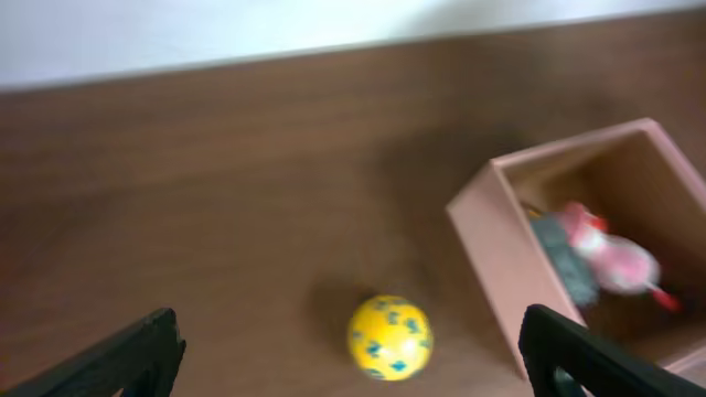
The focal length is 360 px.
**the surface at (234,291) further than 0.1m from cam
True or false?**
true

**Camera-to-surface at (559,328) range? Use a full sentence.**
Seen from the camera, the surface at (559,328) lies at a depth of 0.079m.

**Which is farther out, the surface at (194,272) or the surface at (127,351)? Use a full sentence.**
In terms of distance to the camera, between the surface at (194,272) and the surface at (127,351) the larger belongs to the surface at (194,272).

